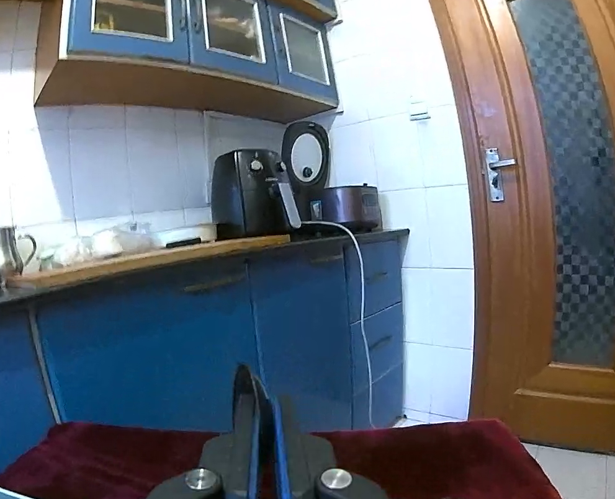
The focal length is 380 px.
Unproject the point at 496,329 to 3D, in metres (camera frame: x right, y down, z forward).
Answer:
(0.663, 0.252, 1.189)

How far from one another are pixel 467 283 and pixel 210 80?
108.9cm

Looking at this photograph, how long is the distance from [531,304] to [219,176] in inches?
43.13

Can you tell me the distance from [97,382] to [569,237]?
1.328 m

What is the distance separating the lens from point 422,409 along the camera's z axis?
4.639 feet

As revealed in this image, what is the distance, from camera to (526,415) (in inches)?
43.50

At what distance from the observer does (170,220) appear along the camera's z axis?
122.8 cm

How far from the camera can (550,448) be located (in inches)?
40.90

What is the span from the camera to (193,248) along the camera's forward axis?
28.04 inches

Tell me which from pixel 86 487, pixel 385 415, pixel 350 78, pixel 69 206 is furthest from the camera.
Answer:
pixel 350 78

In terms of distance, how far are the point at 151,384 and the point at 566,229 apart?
124.4cm

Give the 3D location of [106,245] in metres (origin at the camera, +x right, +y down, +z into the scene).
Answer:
(-0.493, -0.022, 0.850)

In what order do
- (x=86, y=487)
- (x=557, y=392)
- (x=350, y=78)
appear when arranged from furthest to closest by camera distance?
(x=350, y=78) > (x=557, y=392) > (x=86, y=487)

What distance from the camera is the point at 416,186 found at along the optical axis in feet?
4.485

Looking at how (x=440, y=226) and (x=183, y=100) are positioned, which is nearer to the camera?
(x=183, y=100)

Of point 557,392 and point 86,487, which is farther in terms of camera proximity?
point 557,392

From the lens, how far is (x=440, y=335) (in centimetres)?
135.6

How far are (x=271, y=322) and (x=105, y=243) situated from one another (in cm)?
46.0

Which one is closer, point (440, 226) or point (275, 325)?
point (275, 325)

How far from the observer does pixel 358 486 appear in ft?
0.213

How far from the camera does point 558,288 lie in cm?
105.4

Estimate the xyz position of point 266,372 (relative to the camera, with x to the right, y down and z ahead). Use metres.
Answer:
(-0.095, 0.290, 0.861)

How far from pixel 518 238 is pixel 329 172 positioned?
0.808 m
